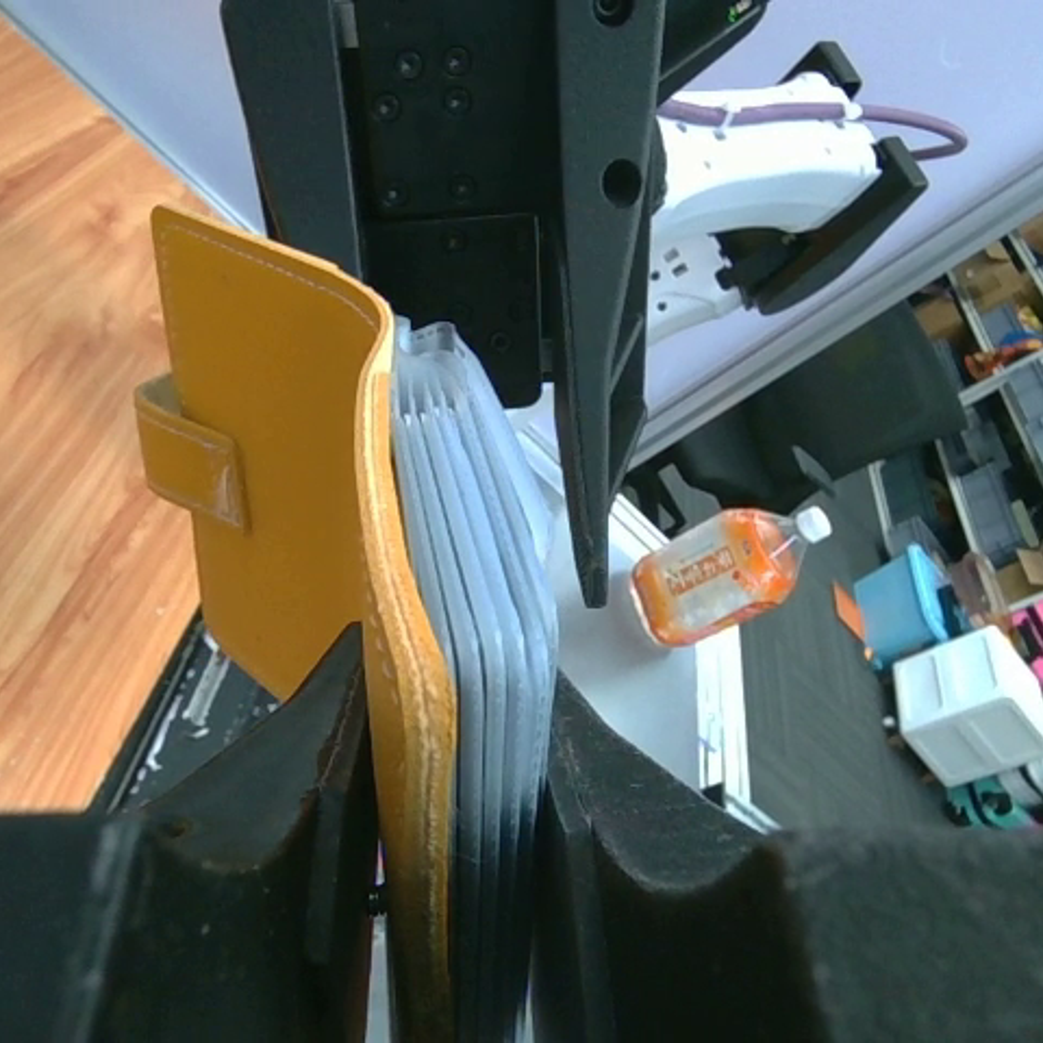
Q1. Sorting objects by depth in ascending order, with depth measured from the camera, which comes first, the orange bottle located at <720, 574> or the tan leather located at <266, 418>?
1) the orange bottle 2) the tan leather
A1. 2

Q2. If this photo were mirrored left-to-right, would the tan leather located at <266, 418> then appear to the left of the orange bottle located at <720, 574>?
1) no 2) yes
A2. 1

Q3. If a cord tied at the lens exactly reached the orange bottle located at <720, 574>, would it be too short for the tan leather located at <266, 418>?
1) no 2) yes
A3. 1

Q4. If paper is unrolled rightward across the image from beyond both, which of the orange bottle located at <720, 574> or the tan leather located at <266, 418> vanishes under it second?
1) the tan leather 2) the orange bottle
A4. 2

